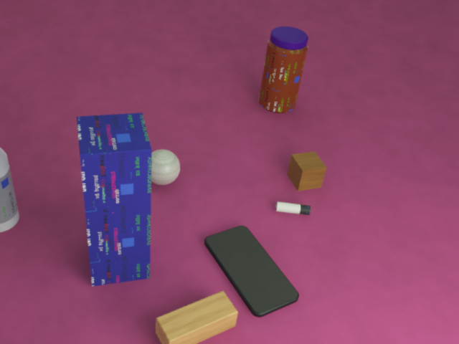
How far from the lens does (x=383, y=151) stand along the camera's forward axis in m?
0.947

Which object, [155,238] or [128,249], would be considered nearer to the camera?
[128,249]

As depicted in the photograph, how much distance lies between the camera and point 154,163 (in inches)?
30.79

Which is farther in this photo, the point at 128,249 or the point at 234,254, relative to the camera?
the point at 234,254

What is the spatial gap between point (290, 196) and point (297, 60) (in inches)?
10.22

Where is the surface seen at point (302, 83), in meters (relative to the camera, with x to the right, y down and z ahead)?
(0.151, -0.183, 1.107)

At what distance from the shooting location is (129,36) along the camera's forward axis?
1.192 m

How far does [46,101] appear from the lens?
95.9cm

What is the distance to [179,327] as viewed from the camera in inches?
23.27

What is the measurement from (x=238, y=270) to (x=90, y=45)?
673mm

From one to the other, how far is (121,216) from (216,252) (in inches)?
6.49

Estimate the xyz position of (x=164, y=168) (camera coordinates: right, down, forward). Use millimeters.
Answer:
(-95, -5, 781)

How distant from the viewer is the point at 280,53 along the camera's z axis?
3.042 feet

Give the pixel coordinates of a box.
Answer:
(116, 196)

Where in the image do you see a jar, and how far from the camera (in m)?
(282, 69), 0.944 m

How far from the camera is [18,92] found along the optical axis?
973 mm

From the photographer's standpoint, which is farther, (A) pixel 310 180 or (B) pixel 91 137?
(A) pixel 310 180

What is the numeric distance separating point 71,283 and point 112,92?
0.449 metres

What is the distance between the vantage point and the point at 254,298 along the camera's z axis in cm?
65.9
